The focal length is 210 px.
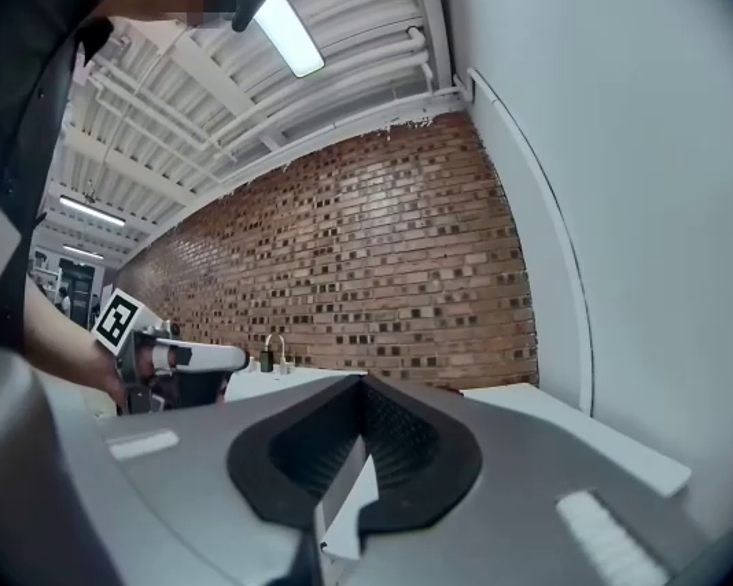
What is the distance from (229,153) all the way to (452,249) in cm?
206.7

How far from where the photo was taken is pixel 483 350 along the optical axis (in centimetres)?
89.8

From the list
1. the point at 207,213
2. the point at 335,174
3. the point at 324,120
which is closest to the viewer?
the point at 335,174

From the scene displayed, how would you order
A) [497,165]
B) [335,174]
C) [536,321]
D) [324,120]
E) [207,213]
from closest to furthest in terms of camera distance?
[536,321], [497,165], [335,174], [324,120], [207,213]

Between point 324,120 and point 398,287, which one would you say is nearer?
point 398,287

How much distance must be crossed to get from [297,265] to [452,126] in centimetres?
142.0

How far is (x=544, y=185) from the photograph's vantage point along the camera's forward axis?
0.540 m

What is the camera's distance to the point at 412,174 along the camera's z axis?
1.136 m

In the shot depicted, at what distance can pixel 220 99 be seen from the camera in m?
1.002

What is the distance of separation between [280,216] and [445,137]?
1308 mm

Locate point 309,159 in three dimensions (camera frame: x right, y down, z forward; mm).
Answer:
(-468, -1084, 1463)

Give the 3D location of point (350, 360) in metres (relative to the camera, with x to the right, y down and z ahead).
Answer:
(-0.084, 0.365, 1.106)

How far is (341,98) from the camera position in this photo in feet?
4.417

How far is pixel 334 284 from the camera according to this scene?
1204 mm

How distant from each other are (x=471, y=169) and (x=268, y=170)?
5.601ft

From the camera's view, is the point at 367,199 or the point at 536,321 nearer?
the point at 536,321

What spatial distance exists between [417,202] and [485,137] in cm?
60.7

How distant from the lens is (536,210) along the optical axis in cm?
66.2

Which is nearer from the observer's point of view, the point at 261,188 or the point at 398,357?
the point at 398,357

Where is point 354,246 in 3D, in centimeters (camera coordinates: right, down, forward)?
(-6.8, -27.4, 119.6)

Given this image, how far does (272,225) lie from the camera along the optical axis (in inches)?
57.70

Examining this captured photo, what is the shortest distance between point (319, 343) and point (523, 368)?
42.08 inches

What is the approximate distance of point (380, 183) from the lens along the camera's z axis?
1.201 metres
